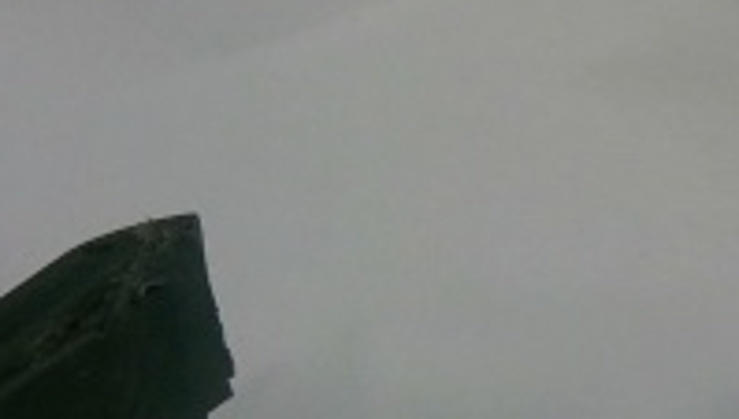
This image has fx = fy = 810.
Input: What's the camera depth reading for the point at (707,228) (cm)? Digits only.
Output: 20.1
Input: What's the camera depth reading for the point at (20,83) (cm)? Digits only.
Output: 23.9
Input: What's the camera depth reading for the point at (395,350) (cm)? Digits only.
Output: 17.5
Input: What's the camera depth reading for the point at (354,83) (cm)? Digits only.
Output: 24.3
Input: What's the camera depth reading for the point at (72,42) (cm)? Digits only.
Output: 25.4
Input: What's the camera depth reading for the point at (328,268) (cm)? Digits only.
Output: 19.1
